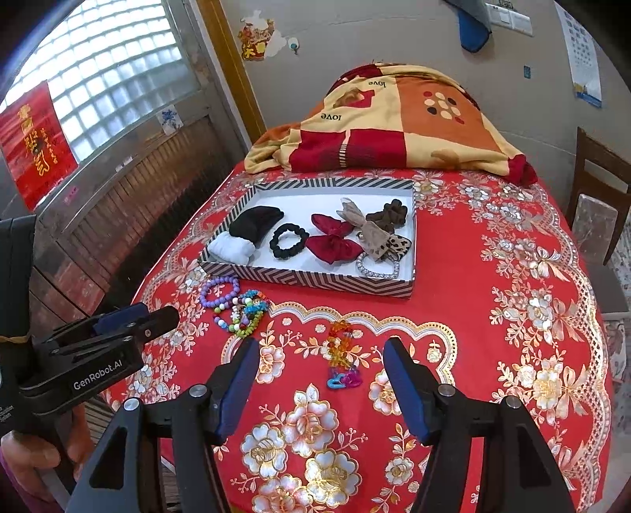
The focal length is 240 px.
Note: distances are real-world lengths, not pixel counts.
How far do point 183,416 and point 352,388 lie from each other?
0.202 meters

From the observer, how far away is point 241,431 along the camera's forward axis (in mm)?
226

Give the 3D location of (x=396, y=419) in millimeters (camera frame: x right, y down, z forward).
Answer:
(78, 137, 204)

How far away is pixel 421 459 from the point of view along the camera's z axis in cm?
17.1

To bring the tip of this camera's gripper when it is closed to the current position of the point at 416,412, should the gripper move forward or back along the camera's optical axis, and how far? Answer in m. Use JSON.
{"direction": "back", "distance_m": 0.056}

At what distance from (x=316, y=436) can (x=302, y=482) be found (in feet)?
0.178

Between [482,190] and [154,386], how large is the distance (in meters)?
0.672

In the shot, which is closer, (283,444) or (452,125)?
(283,444)

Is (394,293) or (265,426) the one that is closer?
(265,426)

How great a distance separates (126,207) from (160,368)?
431mm

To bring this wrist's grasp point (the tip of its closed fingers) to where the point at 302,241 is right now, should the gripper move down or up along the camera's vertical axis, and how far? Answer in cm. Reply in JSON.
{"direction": "up", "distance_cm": 9.6}

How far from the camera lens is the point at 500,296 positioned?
0.824 feet

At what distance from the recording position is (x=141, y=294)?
41.6 centimetres

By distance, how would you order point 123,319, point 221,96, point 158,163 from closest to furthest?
point 123,319 → point 158,163 → point 221,96

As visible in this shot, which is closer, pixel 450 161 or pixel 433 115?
pixel 450 161

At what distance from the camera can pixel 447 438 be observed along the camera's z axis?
0.176 feet

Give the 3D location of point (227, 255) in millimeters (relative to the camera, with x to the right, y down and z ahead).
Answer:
(-140, -39, 361)

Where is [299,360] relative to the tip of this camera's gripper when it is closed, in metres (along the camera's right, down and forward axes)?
(-0.022, 0.055, 0.139)

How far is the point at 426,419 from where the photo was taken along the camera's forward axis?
6.6 centimetres

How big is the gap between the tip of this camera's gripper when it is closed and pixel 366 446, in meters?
0.149

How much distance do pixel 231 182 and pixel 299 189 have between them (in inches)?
10.57

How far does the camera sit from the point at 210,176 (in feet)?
2.333

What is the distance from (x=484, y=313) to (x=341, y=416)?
20.6 centimetres

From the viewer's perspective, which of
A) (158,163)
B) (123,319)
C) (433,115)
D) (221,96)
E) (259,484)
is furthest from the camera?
(221,96)

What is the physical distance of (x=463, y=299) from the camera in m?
0.264

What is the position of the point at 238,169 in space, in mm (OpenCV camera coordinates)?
(-242, -341, 665)

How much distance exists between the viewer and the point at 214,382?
3.28 inches
